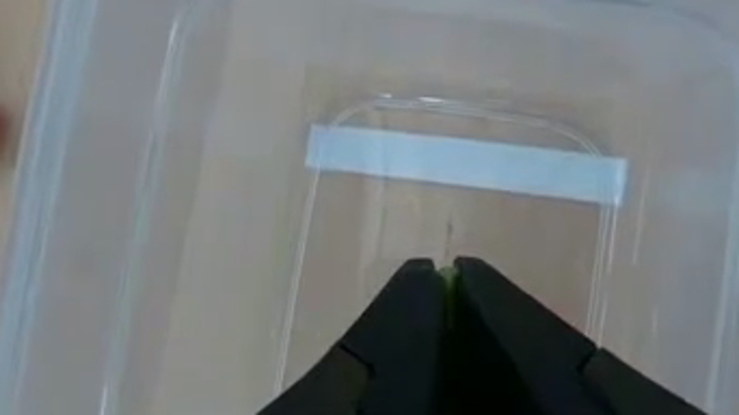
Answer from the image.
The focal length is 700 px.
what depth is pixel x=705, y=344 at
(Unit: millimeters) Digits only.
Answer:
169
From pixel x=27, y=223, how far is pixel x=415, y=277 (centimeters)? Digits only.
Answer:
13.8
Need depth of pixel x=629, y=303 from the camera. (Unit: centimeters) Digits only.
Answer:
17.3
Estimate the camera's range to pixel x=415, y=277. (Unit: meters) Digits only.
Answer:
0.097
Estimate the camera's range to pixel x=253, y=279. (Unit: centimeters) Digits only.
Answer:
19.3
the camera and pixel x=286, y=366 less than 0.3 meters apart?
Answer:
yes
